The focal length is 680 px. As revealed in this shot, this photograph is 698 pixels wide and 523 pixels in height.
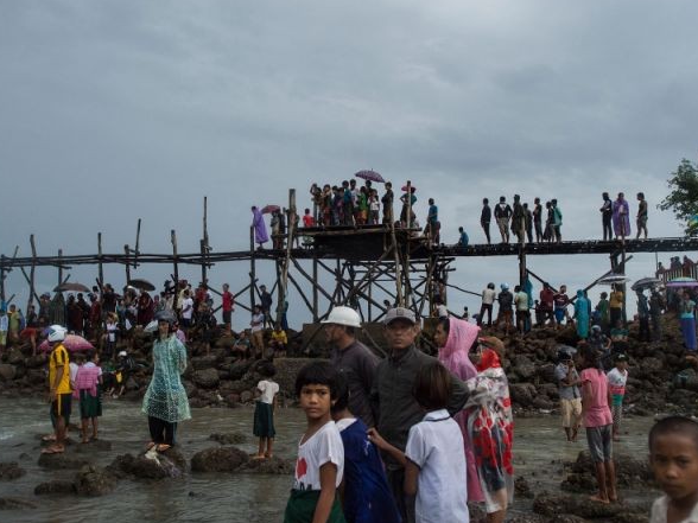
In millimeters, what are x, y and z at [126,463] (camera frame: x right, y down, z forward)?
(-2677, 2432, 8213)

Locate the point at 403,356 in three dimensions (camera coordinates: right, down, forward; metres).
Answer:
(0.35, 0.61, 4.31)

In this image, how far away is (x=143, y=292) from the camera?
24232mm

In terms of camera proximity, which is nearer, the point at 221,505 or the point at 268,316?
the point at 221,505

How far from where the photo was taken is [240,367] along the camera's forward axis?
63.7 ft

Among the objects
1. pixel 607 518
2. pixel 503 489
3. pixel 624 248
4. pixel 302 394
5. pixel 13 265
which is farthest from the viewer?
pixel 13 265

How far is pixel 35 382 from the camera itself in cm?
2115

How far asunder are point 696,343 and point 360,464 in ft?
60.0

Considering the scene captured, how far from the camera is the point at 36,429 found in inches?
505

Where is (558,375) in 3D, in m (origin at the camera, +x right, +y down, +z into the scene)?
(4.28, 2.33, 13.74)

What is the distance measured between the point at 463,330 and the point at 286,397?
13.0 metres

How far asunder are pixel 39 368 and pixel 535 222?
54.4 feet

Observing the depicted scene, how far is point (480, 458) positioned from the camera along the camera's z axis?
16.5 ft

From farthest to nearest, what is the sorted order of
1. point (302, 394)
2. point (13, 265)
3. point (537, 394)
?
1. point (13, 265)
2. point (537, 394)
3. point (302, 394)

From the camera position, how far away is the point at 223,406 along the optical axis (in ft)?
56.3

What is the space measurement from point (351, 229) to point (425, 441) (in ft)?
51.7

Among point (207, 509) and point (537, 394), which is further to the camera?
point (537, 394)

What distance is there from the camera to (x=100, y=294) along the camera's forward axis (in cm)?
2560

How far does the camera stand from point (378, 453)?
354 centimetres

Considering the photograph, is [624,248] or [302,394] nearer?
[302,394]

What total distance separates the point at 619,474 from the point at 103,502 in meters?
5.60

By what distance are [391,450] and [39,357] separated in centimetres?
2107

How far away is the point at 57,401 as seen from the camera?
31.3 ft
